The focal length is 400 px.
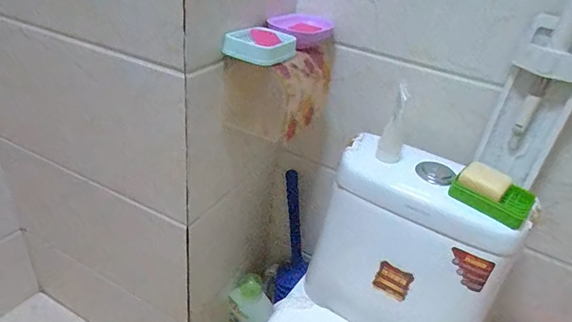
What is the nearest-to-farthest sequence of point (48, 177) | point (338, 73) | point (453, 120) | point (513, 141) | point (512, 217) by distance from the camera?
point (512, 217) → point (513, 141) → point (453, 120) → point (338, 73) → point (48, 177)

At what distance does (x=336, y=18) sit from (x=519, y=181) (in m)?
0.48

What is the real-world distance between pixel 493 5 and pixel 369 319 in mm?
667

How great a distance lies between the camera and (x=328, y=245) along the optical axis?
2.806 ft

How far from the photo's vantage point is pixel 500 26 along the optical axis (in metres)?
0.70

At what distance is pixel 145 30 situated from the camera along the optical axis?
2.404ft

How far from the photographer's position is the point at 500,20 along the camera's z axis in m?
0.70

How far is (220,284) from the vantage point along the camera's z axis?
40.49 inches

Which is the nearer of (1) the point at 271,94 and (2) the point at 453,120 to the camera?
(1) the point at 271,94

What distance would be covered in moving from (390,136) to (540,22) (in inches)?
13.45

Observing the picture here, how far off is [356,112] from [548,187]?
40.4 cm

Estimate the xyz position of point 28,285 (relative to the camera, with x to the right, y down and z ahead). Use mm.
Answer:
(-746, 361, 1145)

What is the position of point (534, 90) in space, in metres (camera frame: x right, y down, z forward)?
(0.406, -0.115, 0.646)

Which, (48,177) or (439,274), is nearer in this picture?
(439,274)

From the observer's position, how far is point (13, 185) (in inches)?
39.61

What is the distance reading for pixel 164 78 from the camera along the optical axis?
0.61 m

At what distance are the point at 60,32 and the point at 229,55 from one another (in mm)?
303

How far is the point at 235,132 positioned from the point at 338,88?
28.2cm

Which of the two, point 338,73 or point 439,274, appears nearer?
point 439,274

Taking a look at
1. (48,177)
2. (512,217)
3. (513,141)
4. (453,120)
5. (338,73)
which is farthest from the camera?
(48,177)

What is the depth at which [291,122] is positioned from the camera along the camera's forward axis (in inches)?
27.19

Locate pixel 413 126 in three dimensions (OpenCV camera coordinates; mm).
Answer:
(269, -73, 838)

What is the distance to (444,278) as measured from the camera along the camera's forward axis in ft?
2.59
